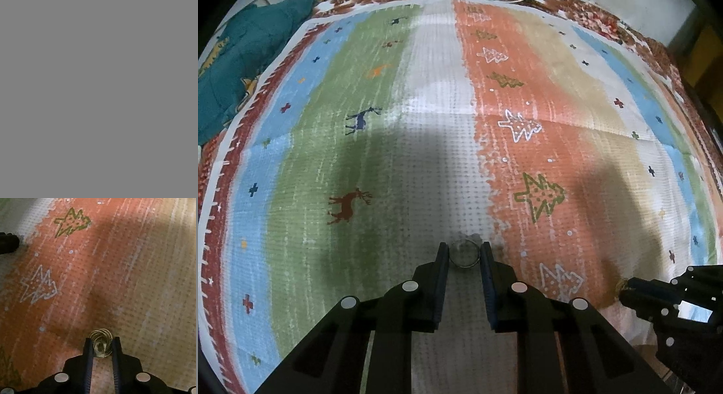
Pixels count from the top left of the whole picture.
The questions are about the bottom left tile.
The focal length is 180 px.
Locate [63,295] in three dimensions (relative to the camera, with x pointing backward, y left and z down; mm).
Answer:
(-141, 27, -1)

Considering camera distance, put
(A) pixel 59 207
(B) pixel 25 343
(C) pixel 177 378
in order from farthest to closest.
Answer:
1. (A) pixel 59 207
2. (B) pixel 25 343
3. (C) pixel 177 378

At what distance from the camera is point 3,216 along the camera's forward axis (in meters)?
0.188

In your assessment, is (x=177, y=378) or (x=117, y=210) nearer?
(x=177, y=378)

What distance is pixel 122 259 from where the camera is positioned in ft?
0.459

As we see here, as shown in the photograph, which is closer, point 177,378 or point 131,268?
point 177,378

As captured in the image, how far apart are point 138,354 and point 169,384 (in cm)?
3.3

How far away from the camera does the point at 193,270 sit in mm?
126

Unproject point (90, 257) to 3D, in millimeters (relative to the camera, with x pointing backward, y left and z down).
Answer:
(-146, 6, -32)

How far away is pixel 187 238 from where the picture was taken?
0.135 meters

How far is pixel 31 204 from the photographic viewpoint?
0.183 metres

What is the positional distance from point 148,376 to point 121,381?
0.013 meters

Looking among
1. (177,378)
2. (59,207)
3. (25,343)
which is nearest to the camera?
(177,378)

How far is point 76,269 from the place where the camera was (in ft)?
0.475

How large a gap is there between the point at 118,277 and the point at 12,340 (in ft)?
0.343

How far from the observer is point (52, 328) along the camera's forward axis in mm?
135

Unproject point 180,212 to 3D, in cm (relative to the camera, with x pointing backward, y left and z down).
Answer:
(-14.3, -7.8, -8.1)

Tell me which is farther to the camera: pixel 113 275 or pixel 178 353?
pixel 113 275

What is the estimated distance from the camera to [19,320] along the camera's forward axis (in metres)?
0.142

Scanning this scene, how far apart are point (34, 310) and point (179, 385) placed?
0.419 ft

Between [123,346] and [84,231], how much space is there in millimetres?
105

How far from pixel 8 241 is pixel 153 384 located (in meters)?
0.166

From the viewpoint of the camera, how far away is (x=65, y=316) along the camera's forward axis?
0.136 m
